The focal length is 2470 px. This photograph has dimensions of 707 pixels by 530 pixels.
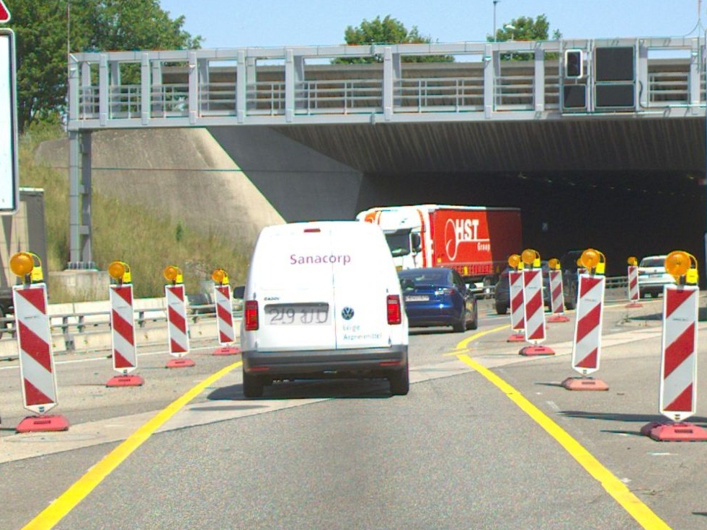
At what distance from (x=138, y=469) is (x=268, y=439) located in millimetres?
2972

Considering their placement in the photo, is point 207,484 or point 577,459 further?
point 577,459

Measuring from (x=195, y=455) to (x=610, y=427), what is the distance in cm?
470

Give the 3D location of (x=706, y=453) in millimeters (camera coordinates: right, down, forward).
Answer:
(2776, 1472, 19352)

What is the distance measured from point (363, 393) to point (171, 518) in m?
12.0

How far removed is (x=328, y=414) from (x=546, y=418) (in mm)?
2074

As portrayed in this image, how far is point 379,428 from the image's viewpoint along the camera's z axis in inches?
841

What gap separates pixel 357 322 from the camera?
971 inches

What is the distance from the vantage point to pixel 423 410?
79.0ft

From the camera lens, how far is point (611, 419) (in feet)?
75.0

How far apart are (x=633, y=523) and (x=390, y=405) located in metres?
10.2

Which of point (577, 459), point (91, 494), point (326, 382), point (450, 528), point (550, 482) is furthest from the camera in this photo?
point (326, 382)

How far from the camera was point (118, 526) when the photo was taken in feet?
46.0

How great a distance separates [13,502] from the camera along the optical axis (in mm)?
15197

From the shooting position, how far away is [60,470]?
17450 mm

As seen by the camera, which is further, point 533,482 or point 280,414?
point 280,414

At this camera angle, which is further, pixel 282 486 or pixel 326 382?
pixel 326 382

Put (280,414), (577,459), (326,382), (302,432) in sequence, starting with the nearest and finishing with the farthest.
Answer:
(577,459) → (302,432) → (280,414) → (326,382)

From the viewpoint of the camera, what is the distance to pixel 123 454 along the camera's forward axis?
61.2ft

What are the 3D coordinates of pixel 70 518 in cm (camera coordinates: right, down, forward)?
(-164, 147, 1437)

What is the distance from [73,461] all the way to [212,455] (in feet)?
4.37

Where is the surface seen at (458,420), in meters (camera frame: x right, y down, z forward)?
(0.95, 1.42, 22.50)

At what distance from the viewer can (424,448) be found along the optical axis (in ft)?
64.1
